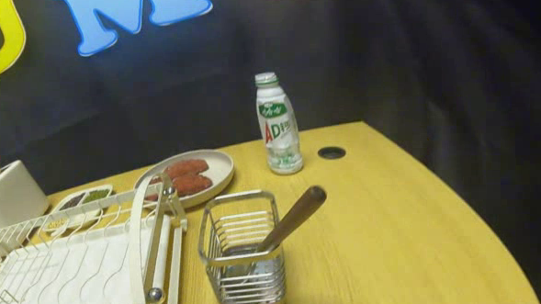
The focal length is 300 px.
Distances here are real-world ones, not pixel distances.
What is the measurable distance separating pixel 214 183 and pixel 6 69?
2.179ft

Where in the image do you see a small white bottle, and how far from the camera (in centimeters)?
[277, 124], 49.9 centimeters

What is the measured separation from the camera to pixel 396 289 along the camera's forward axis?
26.6 cm

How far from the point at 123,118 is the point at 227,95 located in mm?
259

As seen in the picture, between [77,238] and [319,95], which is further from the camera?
[319,95]

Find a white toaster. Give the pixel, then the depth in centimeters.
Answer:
(1, 198), 43.0 centimeters

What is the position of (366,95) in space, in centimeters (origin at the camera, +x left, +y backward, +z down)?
(-26.1, -76.3, -18.1)

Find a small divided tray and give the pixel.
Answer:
(83, 201)

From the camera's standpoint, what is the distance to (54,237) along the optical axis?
1.466 ft

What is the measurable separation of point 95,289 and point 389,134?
81.3 centimetres

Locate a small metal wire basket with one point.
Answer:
(244, 266)

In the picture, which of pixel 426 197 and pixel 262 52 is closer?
pixel 426 197

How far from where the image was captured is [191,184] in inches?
20.69

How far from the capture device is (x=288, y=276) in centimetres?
30.4

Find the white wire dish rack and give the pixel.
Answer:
(61, 277)

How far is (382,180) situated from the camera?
1.617ft

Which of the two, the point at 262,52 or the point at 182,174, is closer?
the point at 182,174

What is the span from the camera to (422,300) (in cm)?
24.5

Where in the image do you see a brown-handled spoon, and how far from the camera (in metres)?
(294,218), 0.201 metres

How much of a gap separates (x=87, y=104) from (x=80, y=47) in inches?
6.93

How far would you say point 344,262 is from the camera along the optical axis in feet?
1.037

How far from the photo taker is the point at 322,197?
0.186m

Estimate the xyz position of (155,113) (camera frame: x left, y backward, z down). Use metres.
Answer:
(0.265, -0.688, -0.116)
